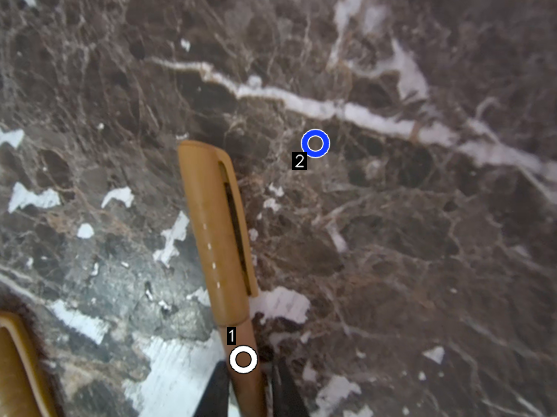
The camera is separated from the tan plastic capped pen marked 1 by 85 mm.
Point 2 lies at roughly 90 mm from the camera.
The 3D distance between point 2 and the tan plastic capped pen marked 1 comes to 73 mm.
